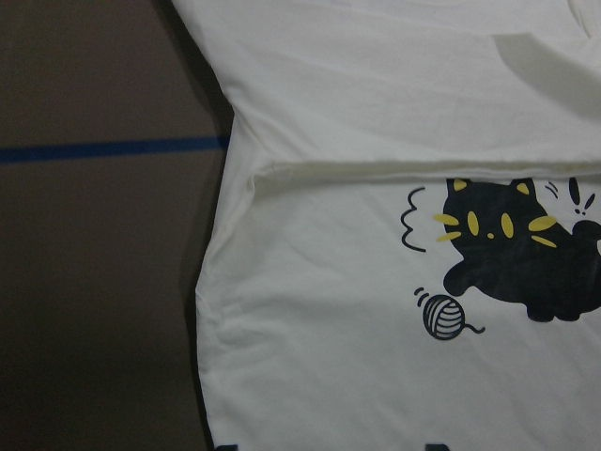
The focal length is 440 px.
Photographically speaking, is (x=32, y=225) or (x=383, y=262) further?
(x=383, y=262)

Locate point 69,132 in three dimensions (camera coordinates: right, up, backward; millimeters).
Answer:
(-149, 61, -282)

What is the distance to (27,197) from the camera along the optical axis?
26.6cm

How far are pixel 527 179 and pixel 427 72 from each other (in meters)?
0.118

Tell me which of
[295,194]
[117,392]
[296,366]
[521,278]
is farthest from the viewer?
[521,278]

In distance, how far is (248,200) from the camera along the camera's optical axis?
0.948 feet

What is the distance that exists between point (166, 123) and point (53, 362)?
0.536 ft

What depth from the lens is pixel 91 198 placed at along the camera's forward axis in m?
0.276

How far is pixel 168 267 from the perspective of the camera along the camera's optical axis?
27.6 cm

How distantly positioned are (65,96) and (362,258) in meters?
0.225

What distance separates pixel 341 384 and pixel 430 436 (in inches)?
2.72

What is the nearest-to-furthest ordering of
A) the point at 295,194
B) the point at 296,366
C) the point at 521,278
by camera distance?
the point at 296,366 → the point at 295,194 → the point at 521,278

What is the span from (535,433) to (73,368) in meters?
0.310

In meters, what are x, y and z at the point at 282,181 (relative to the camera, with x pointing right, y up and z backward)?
(-0.013, 0.031, -0.296)

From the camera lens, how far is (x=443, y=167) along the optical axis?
1.087ft

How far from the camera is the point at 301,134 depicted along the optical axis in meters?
0.304

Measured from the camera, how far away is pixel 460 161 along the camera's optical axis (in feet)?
1.100

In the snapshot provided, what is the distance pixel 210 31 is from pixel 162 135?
85 millimetres

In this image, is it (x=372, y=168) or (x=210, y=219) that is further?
(x=372, y=168)

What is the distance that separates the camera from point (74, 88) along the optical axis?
289 mm

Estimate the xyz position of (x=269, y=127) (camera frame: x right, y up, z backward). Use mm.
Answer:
(-22, 69, -301)

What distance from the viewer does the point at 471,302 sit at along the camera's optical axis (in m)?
0.318

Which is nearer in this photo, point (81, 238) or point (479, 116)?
point (81, 238)
